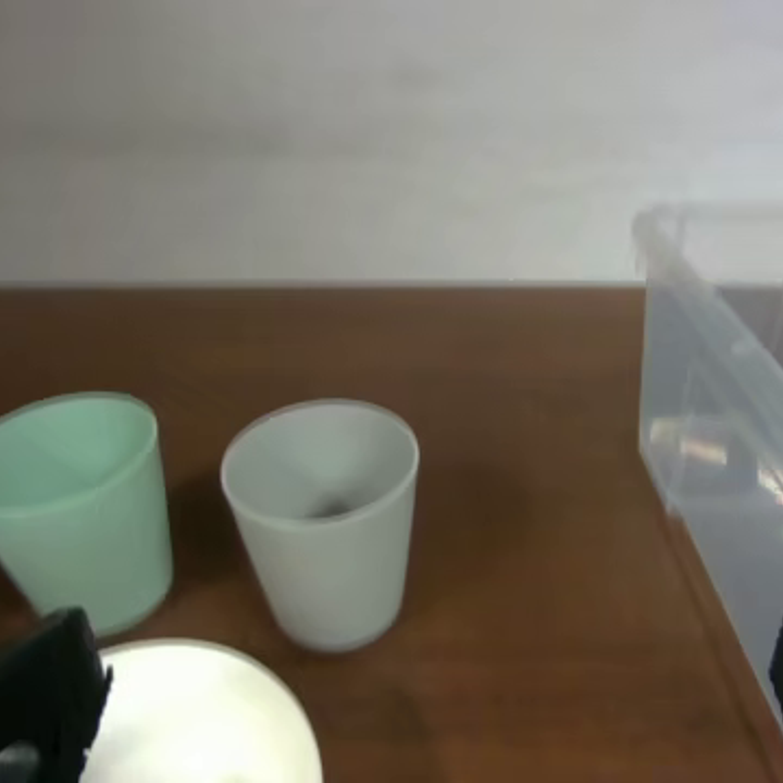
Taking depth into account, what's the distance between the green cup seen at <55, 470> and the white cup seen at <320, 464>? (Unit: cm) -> ~12.1 cm
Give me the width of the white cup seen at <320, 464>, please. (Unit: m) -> ~0.066 m
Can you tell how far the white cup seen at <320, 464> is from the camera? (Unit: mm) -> ~318 mm
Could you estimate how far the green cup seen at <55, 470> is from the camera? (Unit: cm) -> ~31.8 cm
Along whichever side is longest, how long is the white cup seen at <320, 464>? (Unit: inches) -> ~4.0 in
